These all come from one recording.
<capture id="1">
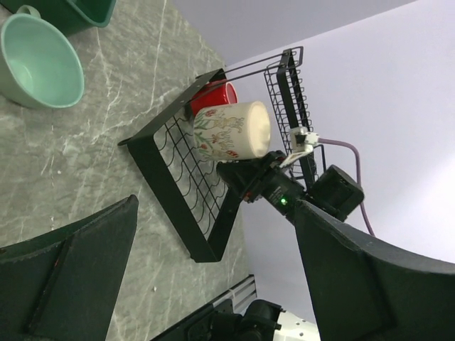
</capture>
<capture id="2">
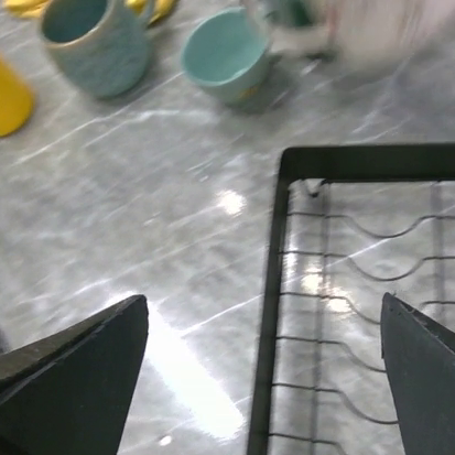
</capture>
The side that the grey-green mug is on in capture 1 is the left.
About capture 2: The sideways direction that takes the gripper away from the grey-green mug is right.
